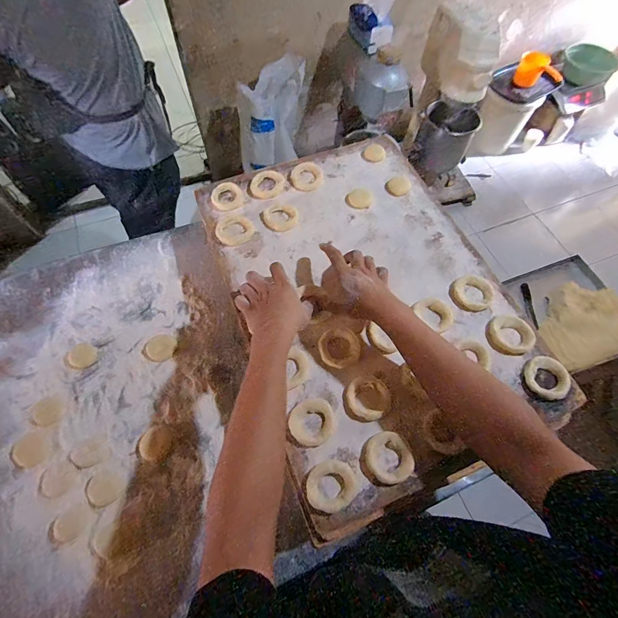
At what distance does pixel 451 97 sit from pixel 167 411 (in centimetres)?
172.7

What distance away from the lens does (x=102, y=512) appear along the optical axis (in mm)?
482

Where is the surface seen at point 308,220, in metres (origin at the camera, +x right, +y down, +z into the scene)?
(-0.001, -0.163, 0.633)

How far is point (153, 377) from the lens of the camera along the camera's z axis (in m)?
0.583

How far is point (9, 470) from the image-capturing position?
0.509 m

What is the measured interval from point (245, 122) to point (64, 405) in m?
1.307

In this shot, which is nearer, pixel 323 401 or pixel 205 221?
pixel 323 401

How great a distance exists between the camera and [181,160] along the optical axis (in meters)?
2.088

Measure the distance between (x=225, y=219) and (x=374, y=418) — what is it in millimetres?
419

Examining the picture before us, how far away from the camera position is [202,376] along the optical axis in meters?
0.582

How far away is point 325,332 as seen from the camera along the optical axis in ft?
1.703

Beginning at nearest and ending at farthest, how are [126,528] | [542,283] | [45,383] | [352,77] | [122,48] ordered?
1. [126,528]
2. [45,383]
3. [122,48]
4. [352,77]
5. [542,283]

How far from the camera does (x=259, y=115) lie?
4.711ft

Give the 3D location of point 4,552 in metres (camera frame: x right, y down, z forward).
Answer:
(-0.407, 0.326, 0.460)

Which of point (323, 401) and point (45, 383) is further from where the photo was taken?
point (45, 383)

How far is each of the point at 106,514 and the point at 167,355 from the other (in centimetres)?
24.1

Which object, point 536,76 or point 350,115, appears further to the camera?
point 536,76

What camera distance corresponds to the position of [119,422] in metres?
0.544

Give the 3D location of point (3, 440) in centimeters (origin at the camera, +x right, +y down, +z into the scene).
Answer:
(-47.1, 20.3, 53.0)

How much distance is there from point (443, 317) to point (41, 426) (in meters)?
0.655

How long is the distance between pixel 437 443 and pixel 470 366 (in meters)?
0.114

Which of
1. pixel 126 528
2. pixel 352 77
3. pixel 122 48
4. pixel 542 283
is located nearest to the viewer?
pixel 126 528

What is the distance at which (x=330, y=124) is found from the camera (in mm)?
1813
